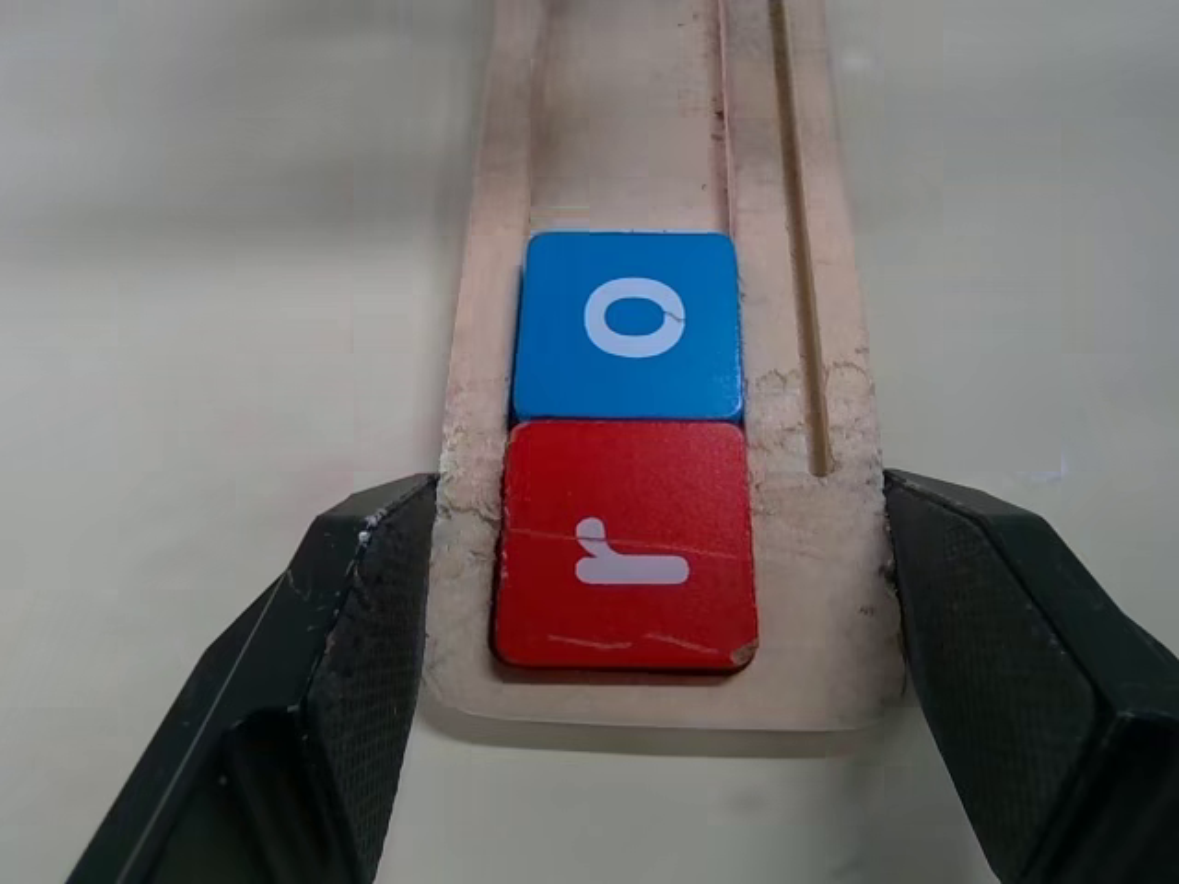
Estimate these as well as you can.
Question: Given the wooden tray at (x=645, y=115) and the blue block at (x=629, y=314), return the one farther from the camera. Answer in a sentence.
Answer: Between the wooden tray at (x=645, y=115) and the blue block at (x=629, y=314), the one lying at greater depth is the wooden tray.

